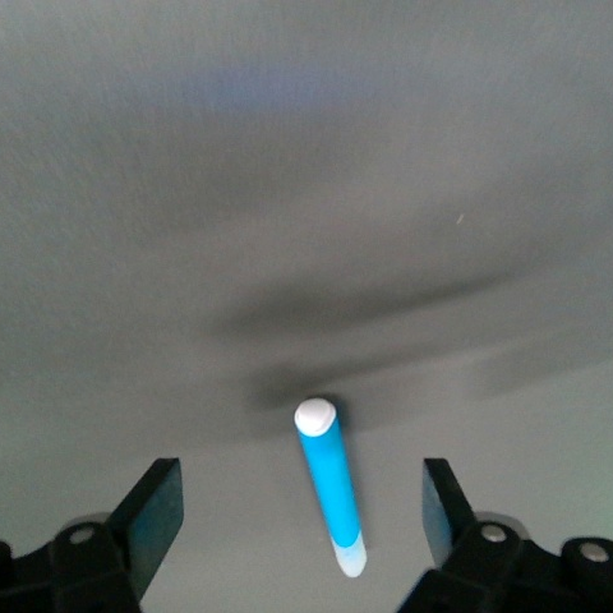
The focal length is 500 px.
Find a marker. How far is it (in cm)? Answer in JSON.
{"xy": [316, 415], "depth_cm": 16.9}
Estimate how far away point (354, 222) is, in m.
0.135
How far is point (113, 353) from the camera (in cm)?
15.8
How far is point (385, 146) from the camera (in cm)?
12.2
